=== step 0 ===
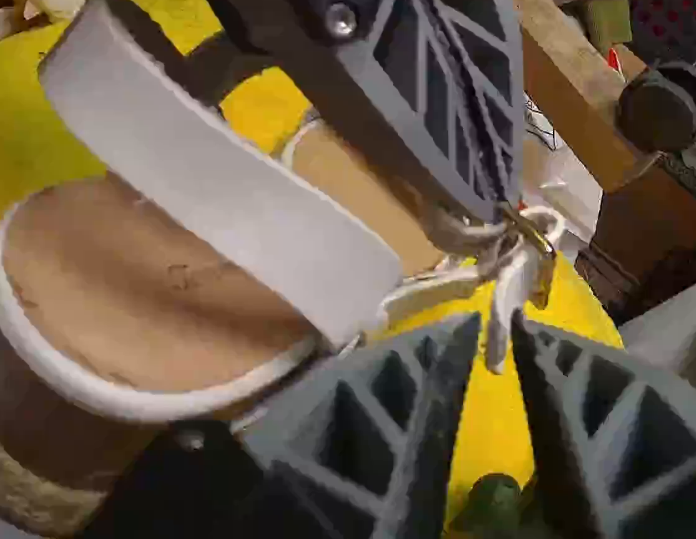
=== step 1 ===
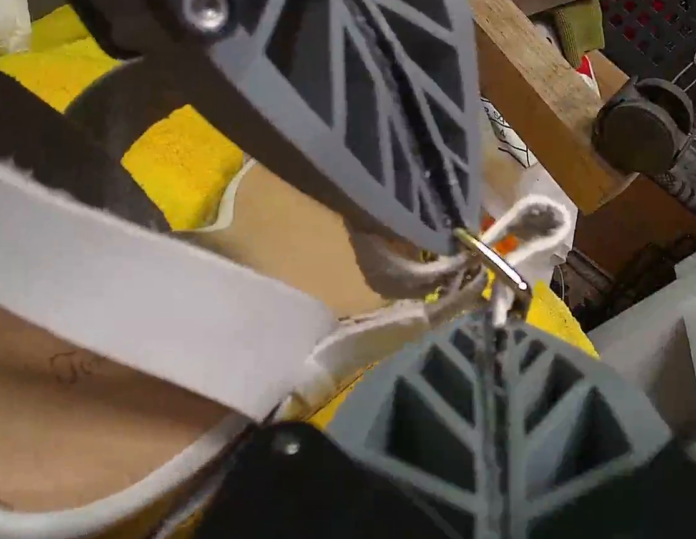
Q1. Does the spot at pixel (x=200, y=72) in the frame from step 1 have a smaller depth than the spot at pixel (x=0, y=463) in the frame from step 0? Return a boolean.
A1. true

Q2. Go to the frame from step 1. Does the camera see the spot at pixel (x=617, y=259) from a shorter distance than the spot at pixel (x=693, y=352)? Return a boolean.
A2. false

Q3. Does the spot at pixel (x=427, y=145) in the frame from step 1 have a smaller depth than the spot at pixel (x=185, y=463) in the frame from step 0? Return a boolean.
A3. false

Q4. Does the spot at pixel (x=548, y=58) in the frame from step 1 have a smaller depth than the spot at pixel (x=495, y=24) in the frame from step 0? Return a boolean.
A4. false

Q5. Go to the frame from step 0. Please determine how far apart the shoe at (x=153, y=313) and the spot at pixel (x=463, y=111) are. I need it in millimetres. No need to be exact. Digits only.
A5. 71

